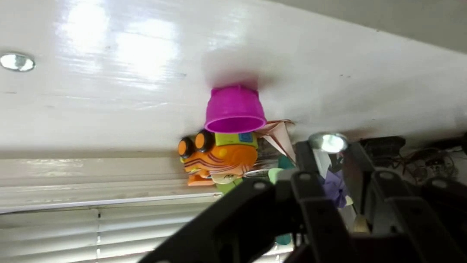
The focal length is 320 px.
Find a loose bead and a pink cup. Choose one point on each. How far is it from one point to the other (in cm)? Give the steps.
Loose bead: pixel (17, 62), depth ~ 21.3 cm
Pink cup: pixel (235, 106), depth ~ 28.0 cm
Difference in the image plane ~ 14.1 cm
Depth difference = 28.0 - 21.3 = 6.7 cm
Straight-line distance = sqrt(difference in the image plane**2 + depth difference**2) = sqrt(14.1**2 + 6.7**2) = 15.6 cm
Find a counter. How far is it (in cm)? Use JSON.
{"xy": [101, 106], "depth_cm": 31.0}
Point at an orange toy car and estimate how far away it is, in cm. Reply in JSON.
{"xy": [228, 158], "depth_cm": 41.9}
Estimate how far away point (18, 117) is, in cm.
31.4
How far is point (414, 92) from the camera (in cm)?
36.9
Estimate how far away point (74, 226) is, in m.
0.491
